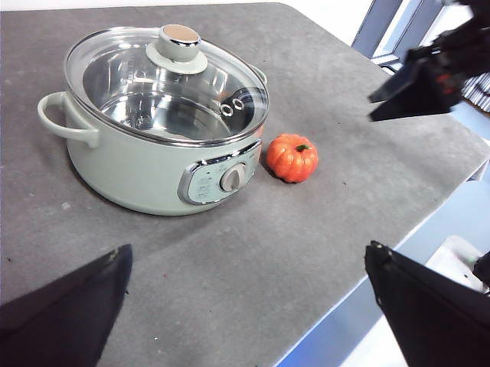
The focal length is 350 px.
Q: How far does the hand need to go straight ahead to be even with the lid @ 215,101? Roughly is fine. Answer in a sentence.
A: The along-axis distance from the fingertips to the lid @ 215,101 works out to 42 centimetres.
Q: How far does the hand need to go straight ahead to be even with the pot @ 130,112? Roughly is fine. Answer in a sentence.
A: The along-axis distance from the fingertips to the pot @ 130,112 works out to 36 centimetres.
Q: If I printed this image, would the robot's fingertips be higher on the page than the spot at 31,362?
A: Yes.
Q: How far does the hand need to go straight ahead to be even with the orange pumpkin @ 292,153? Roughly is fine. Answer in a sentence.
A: The along-axis distance from the fingertips to the orange pumpkin @ 292,153 works out to 41 centimetres.
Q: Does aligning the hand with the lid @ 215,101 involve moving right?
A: no
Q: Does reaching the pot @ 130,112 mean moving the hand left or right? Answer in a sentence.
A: From the hand's current position, the pot @ 130,112 is to the left.
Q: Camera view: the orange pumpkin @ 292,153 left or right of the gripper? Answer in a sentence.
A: To reach the orange pumpkin @ 292,153, the hand has to go right.
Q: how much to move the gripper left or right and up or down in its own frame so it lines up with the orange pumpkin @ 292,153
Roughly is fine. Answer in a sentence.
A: The in-plane displacement from the gripper axis to the orange pumpkin @ 292,153 amounts to 6 centimetres right and 7 centimetres down.
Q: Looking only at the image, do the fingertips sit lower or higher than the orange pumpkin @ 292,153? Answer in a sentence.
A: In the image, the fingertips appear lower than the orange pumpkin @ 292,153.
